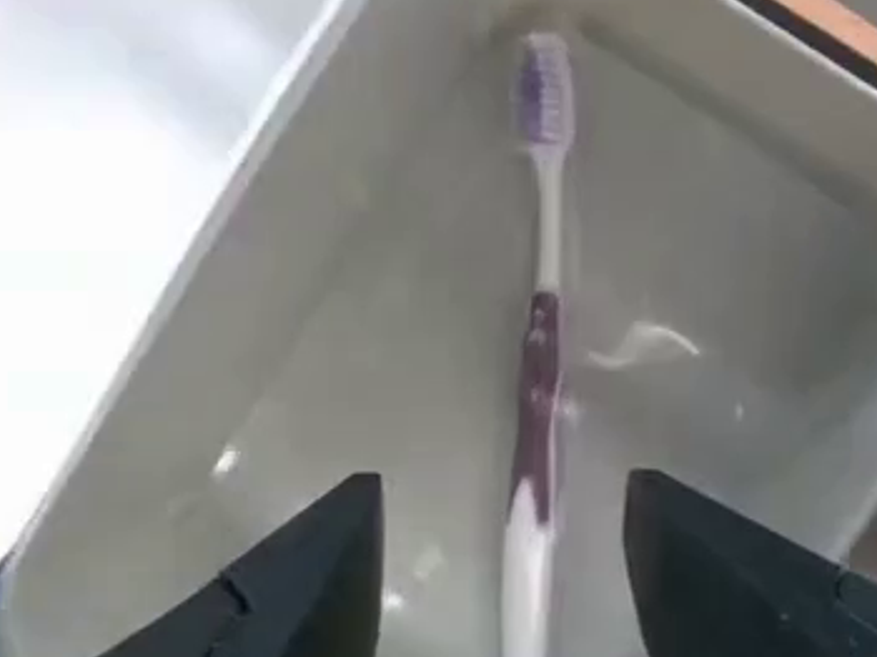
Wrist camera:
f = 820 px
Input: As a diptych made by cutting this image in two, which panel omits the part of the white bin at (x=835, y=239), right or left?
Output: left
Input: If we cropped this photo down to only its right half, would the part of the white bin at (x=835, y=239) still be in it?
Output: yes
